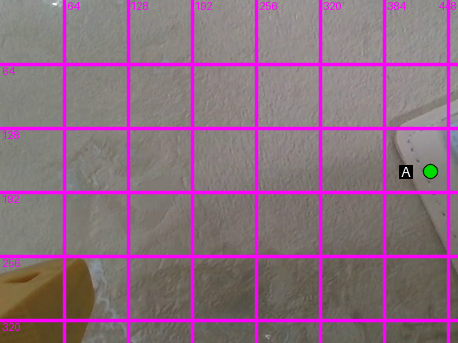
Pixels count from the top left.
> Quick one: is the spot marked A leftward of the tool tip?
Nope.
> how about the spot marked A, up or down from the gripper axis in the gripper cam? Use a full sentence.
To point straight at the spot marked A, the robot's hand shifts in its camera picture up.
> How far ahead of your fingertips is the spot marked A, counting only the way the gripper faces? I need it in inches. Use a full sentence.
For the fingertips to be even with the spot marked A, the arm must advance 0.7 in.
